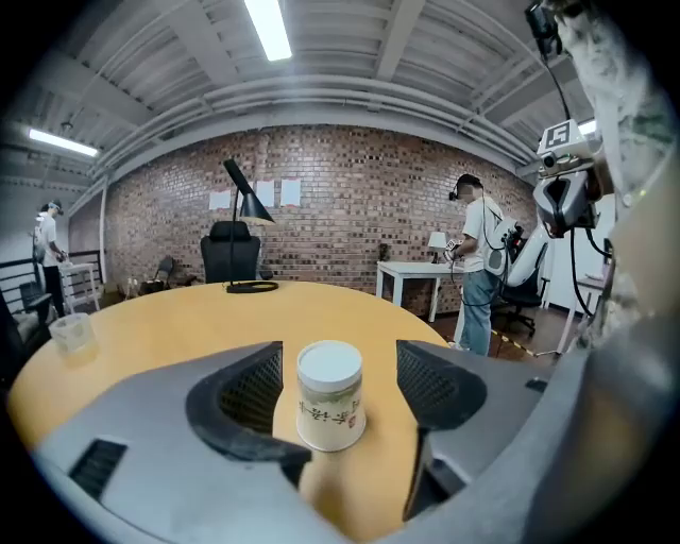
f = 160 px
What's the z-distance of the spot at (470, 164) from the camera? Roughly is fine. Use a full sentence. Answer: In this image, the depth of the spot at (470, 164) is roughly 1.65m.
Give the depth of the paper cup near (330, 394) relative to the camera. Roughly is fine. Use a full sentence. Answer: The distance between the camera and the paper cup near (330, 394) comes out to 0.09m.
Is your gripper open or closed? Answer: My gripper is open.
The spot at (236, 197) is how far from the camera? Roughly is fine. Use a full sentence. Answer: The distance between the lens and the spot at (236, 197) is 0.52m.
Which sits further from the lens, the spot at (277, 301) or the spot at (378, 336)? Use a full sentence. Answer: In this photo, of the spot at (378, 336) and the spot at (277, 301), the more distant one is the spot at (277, 301).
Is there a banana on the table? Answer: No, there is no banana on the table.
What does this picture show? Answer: A gripper reaches toward a white-lidded container on a round yellowish table with a black desk lamp, in a room with a brick wall and people standing in the background.
